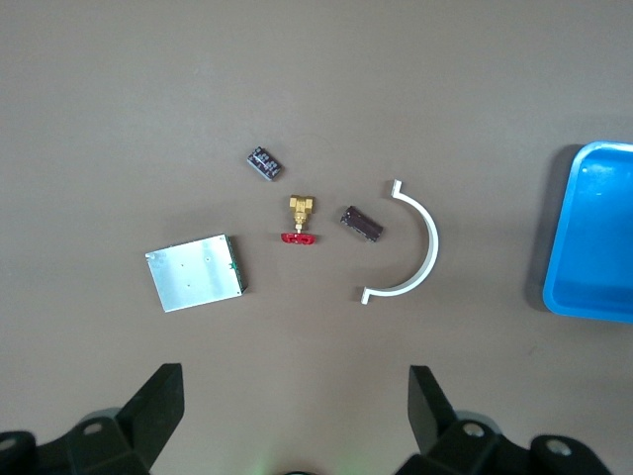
The distance between the lens and the capacitor near (361, 224) is fifty-eight centimetres.
The distance between the lens and the spot at (408, 149) is fifty-eight centimetres.
The distance between the lens and the spot at (204, 297) is sixty centimetres.
The distance between the lens and the spot at (316, 236) is sixty-one centimetres.
The distance between the lens and the spot at (63, 26) is fifty-seven centimetres.
The distance between the lens and the spot at (574, 240) is sixty centimetres.
The real-world distance between the capacitor near (361, 224) and the spot at (574, 240) is approximately thirty-four centimetres.
